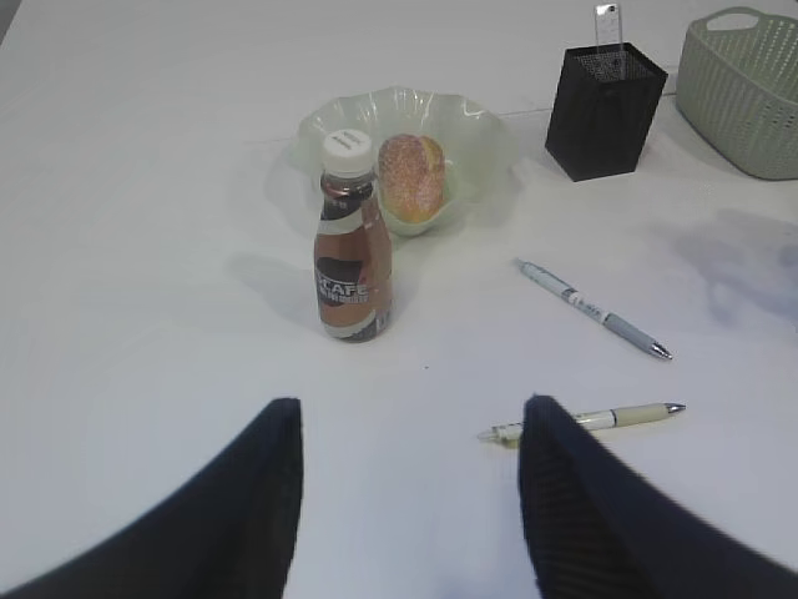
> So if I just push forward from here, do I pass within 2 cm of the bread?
no
